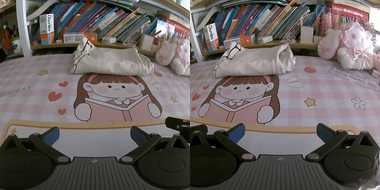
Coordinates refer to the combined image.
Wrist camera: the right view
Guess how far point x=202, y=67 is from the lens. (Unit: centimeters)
Approx. 40.4 centimeters.
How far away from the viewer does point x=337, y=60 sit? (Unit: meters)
Approx. 0.359 meters.
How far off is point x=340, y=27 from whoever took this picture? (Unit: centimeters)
Approx. 32.0 centimeters.
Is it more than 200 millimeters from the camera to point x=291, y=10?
Yep.
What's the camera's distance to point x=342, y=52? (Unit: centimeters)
Approx. 31.1 centimeters.
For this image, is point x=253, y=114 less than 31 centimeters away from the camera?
Yep.
